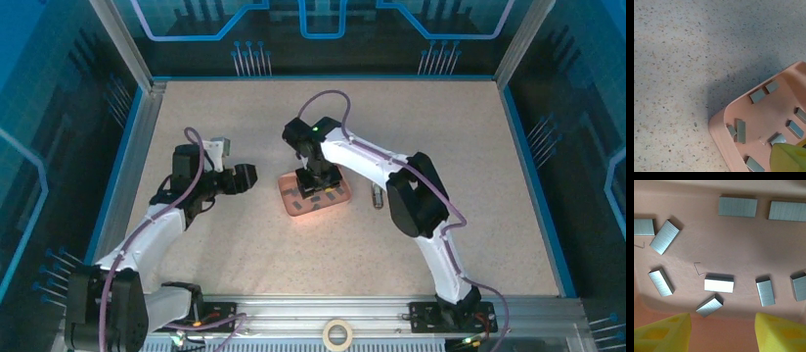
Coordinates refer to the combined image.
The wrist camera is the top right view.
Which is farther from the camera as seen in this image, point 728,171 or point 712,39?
point 712,39

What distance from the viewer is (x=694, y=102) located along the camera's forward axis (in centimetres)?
24.1

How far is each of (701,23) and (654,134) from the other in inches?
6.54

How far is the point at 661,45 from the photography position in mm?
240

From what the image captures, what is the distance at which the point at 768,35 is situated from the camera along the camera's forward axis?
358 mm

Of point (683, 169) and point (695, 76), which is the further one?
point (695, 76)

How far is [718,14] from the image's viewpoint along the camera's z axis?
0.311m

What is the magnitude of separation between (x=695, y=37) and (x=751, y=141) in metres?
0.153

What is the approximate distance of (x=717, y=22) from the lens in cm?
30.4

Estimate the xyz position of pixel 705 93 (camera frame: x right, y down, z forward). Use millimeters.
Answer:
(-18, 9, 253)

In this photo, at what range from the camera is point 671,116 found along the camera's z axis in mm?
220

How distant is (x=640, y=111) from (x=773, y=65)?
22.2cm

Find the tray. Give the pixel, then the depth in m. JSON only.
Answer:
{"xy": [720, 134], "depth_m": 0.214}

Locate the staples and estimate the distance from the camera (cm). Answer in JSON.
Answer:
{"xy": [755, 166], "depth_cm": 25.4}

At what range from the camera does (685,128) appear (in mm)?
224

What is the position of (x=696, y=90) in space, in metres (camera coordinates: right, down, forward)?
(-0.029, 0.006, 0.247)

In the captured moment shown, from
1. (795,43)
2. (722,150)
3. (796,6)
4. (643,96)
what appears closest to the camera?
(643,96)

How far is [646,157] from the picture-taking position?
193mm

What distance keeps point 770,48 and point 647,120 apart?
9.21 inches
